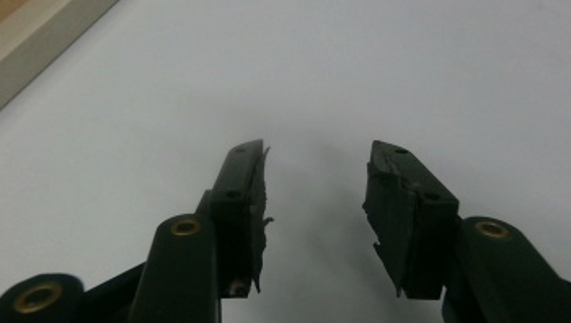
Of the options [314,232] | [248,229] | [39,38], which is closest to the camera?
[248,229]

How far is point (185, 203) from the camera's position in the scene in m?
0.153

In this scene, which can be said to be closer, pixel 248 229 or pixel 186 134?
pixel 248 229

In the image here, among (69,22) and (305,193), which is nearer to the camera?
(305,193)

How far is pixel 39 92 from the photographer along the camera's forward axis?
188 millimetres

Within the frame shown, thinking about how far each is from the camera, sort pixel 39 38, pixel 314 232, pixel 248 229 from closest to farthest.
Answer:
1. pixel 248 229
2. pixel 314 232
3. pixel 39 38

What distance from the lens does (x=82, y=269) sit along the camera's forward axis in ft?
0.465

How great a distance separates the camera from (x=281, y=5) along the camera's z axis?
204mm

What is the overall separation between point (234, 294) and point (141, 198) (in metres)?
0.091

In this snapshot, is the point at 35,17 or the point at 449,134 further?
the point at 35,17

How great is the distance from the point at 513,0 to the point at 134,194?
222 millimetres

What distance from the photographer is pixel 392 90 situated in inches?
6.76

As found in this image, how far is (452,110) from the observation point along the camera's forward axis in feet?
0.540

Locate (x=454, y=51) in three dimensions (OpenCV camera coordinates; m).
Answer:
(0.086, -0.056, 0.180)

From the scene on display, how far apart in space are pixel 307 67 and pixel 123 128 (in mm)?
97

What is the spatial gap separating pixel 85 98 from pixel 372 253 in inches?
6.36

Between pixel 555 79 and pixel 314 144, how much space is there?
0.121 meters

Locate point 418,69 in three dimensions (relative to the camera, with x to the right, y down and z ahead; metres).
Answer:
(0.066, -0.046, 0.176)

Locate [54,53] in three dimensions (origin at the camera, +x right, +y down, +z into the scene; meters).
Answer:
(-0.131, -0.062, 0.197)

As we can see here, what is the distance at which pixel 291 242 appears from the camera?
14.2 centimetres

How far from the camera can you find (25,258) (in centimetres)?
14.5

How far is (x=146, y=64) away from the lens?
0.191m
